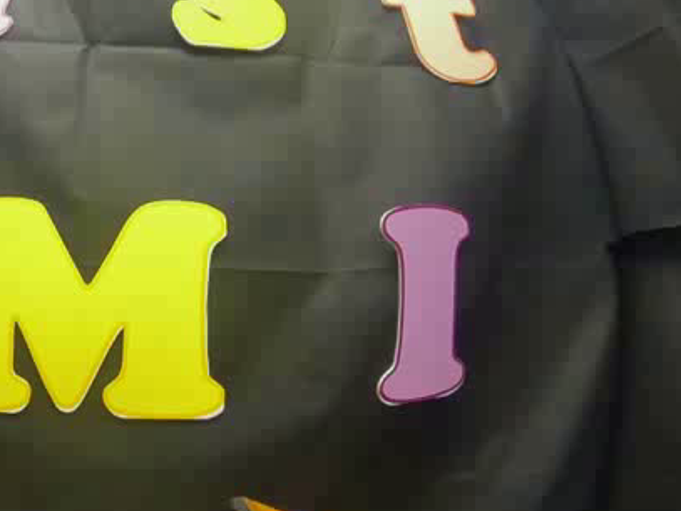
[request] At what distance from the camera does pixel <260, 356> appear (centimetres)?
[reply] It's about 64.5 centimetres away.
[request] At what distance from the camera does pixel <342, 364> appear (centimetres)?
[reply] It's about 68.8 centimetres away.
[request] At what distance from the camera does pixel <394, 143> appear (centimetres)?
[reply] It's about 81.2 centimetres away.
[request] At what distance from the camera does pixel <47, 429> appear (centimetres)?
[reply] It's about 52.7 centimetres away.
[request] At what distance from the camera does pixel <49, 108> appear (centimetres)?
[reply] It's about 61.5 centimetres away.
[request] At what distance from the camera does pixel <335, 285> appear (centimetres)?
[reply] It's about 70.4 centimetres away.
